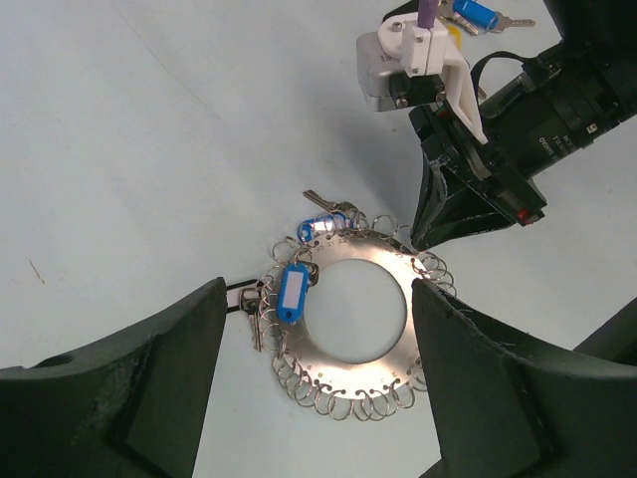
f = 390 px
Sweeping across the image from its left edge, which of the blue-tagged key at (295,283) or the small silver key at (505,22) would the gripper draw level with first?
=> the blue-tagged key
A vertical partition drawn in the image halfway between the blue key at (483,17) and the blue-tagged key at (295,283) splits the picture in two. Which part holds the blue-tagged key at (295,283): left or right?
=> left
A scanner reads this picture one horizontal line at a time, beginning with the top line. Which of the blue key at (483,17) or the blue-tagged key at (295,283) does it reach first?
=> the blue key
